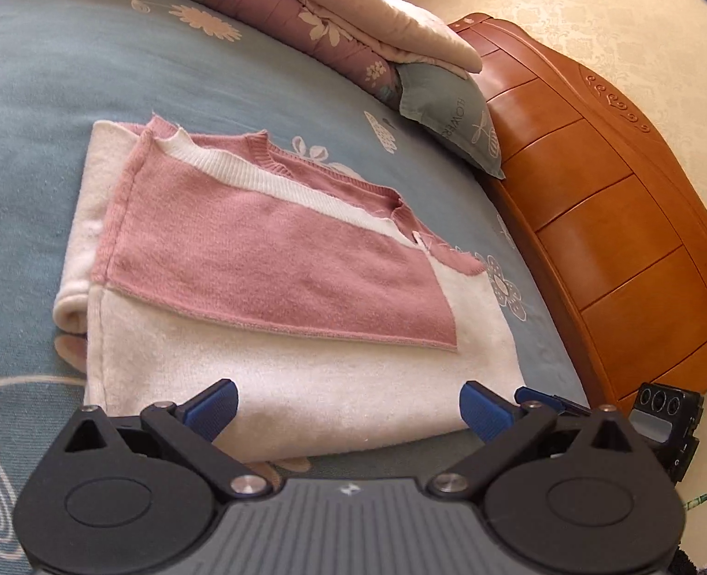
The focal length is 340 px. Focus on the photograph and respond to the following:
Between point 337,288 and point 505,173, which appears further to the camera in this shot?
point 505,173

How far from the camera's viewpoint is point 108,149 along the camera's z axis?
178 mm

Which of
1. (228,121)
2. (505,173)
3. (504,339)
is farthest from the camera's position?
(505,173)

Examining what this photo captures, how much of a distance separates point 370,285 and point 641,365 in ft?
2.641

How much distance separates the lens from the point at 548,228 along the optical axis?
864mm

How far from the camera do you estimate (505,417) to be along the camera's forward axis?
101 millimetres

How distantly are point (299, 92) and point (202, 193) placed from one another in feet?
1.192

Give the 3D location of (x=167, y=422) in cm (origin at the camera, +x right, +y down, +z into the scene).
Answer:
(-5.1, 3.7, 8.0)

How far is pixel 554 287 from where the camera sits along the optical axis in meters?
0.813

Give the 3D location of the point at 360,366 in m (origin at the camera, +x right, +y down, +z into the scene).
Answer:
(0.005, 0.054, 0.233)

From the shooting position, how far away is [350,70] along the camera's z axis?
0.727m

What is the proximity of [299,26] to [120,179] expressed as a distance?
2.220ft

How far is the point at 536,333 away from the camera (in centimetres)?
61.8

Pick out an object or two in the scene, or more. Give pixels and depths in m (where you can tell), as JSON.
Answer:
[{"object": "wooden headboard", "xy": [607, 220], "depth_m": 0.752}, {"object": "folded sweater", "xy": [279, 285], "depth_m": 0.216}, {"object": "blue flowered bedsheet", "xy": [39, 128]}]

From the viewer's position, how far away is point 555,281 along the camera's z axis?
81.2cm

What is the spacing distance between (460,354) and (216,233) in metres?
0.246

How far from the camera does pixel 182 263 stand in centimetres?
17.5

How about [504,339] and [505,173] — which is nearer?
[504,339]
